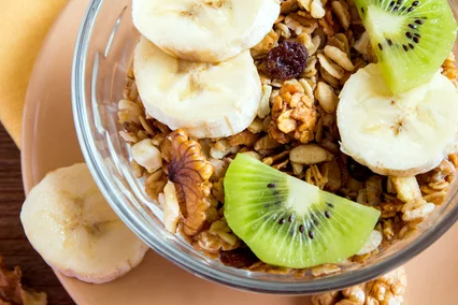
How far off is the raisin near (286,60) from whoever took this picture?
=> 27.9 centimeters
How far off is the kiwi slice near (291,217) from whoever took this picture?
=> 27.2 centimeters
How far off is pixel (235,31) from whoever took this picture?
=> 27.4 centimeters
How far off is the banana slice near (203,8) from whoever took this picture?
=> 28.1 centimeters
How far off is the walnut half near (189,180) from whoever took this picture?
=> 26.8 centimeters
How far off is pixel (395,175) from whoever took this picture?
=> 27.5 centimeters
